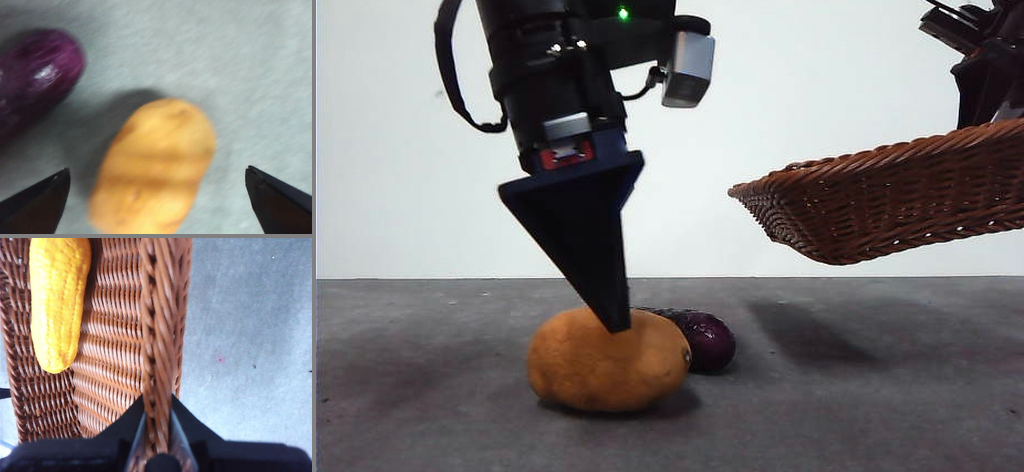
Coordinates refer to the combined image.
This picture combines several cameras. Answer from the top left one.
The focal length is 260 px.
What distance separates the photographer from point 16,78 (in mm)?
146

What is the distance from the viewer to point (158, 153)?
0.438ft

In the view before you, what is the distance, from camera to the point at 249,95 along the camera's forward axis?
185 mm

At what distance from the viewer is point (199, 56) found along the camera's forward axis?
0.183 metres

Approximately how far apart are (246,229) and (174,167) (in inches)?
4.02

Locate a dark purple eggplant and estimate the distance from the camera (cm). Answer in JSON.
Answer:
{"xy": [19, 88], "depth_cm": 14.7}

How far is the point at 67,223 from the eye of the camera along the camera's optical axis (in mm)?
191

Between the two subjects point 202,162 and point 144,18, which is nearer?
point 202,162

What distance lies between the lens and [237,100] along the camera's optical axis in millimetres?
185

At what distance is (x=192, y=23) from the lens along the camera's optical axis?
0.182 metres

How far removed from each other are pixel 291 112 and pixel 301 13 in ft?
0.226

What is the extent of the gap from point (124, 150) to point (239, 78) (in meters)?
0.099

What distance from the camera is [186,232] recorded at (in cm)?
19.2

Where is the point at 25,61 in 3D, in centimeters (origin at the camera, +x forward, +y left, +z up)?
(14.7, 7.3, 3.1)

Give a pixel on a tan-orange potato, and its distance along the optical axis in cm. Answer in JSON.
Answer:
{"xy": [153, 172], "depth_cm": 13.2}

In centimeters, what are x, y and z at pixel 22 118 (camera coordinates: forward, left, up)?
(15.5, 7.9, -0.1)
